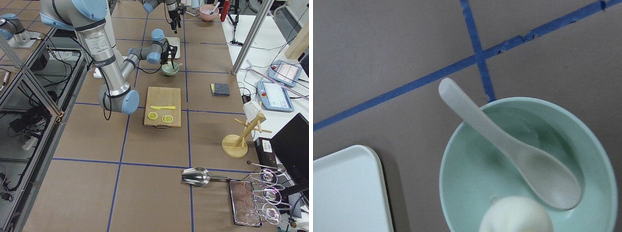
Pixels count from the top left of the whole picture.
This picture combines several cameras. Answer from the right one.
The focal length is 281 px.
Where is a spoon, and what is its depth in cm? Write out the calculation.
Pixel: (523, 157)
Endpoints: (449, 78), (576, 205)
Span in pixels = sqrt((576 - 449)^2 + (205 - 78)^2) = 180 px
True span ≈ 15.2 cm
Distance from the camera = focal length * true span / span in pixels = 281 * 15.2 / 180 = 23.7 cm
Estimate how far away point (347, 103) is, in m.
0.370
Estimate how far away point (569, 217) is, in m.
0.238
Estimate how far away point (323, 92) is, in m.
0.391
